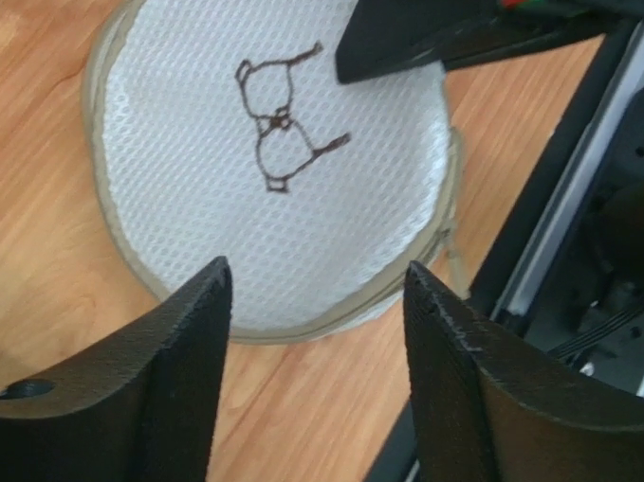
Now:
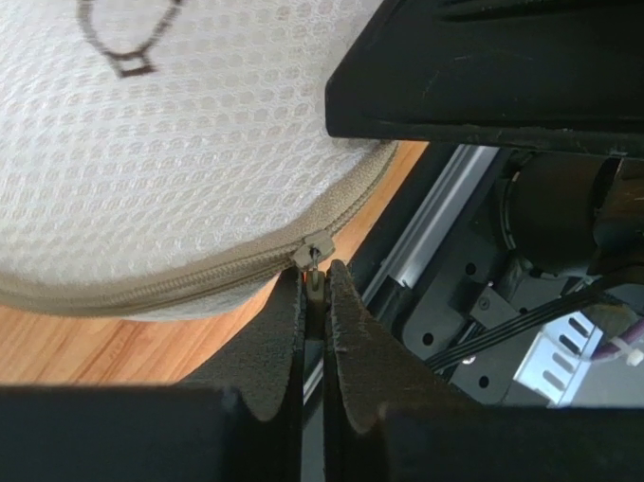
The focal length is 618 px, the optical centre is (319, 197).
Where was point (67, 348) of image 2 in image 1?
[247, 372]
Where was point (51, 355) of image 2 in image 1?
[235, 379]
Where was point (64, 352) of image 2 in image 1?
[244, 376]
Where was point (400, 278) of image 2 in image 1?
[512, 308]
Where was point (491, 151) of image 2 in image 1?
[578, 194]
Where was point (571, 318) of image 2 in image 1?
out of view
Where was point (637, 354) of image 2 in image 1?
out of view
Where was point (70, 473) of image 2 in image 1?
on the gripper
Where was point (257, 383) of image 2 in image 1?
on the gripper
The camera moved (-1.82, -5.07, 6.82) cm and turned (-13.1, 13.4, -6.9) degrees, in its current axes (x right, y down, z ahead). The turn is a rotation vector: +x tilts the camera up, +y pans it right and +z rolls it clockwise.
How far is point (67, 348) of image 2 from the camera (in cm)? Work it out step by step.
Match in image 1: (247, 372)
Lens distortion: small
With the camera's turn undone = (247, 372) rotated by (13.1, -13.4, 6.9) degrees = (86, 213)
Parallax in y = 213 − 348 = -135 px
Pixels from centre = 213 − 197 = 16 px
Depth = (focal length × move down − pixels from centre × move ahead) / parallax = (618 × (-5.07) − 16 × 6.82) / (-135) = (-3133.26 − 109.12) / (-135) = -3242.38 / (-135) = 24.0 cm
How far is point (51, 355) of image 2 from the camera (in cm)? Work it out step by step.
Match in image 1: (235, 379)
Lens distortion: small
With the camera's turn undone = (235, 379) rotated by (13.1, -13.4, 6.9) degrees = (72, 219)
Parallax in y = 219 − 355 = -136 px
Pixels from centre = 219 − 197 = 22 px
Depth = (focal length × move down − pixels from centre × move ahead) / parallax = (618 × (-5.07) − 22 × 6.82) / (-136) = (-3133.26 − 150.04) / (-136) = -3283.3 / (-136) = 24.1 cm
